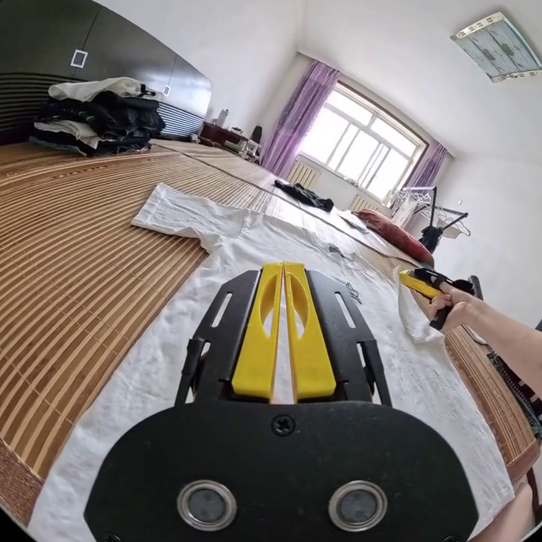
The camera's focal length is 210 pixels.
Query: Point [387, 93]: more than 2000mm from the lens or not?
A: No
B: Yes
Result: B: Yes
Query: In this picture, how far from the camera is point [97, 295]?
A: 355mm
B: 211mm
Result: B: 211mm
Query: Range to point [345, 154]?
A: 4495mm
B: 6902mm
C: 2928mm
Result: A: 4495mm
